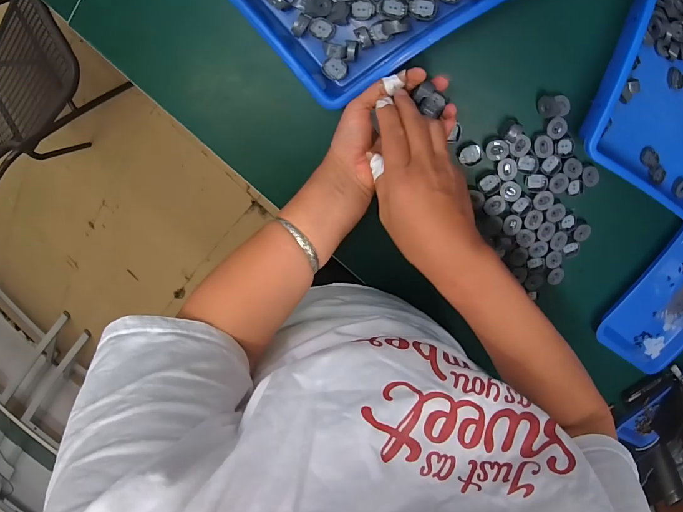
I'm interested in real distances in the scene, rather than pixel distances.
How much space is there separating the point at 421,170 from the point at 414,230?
0.153ft

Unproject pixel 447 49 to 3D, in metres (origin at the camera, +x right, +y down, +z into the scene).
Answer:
(0.115, -0.229, 0.372)

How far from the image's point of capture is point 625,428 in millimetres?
658

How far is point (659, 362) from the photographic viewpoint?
1.797ft

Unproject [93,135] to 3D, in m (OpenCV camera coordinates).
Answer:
(-1.003, -0.482, 1.262)

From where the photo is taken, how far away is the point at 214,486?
143 mm

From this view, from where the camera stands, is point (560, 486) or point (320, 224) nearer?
point (560, 486)

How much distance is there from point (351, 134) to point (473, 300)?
7.35 inches

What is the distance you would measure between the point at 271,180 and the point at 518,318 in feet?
1.041

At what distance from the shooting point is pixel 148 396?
0.695 ft

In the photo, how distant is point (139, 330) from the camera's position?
0.281 metres

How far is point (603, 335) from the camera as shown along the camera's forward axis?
51.9 cm

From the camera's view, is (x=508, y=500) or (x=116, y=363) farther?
(x=116, y=363)

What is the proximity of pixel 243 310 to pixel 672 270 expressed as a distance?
25.75 inches

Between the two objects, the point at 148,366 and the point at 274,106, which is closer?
the point at 148,366

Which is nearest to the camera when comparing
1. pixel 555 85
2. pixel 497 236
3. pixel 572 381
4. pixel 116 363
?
pixel 116 363

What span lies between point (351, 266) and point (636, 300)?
19.54 inches

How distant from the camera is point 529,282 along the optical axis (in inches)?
19.52

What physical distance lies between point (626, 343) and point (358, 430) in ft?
2.021

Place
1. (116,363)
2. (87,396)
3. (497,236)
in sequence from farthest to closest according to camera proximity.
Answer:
1. (497,236)
2. (116,363)
3. (87,396)

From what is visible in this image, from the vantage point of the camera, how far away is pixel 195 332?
0.293 meters

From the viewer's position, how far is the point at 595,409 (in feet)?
0.906

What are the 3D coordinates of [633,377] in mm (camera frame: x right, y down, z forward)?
(601, 254, 599)
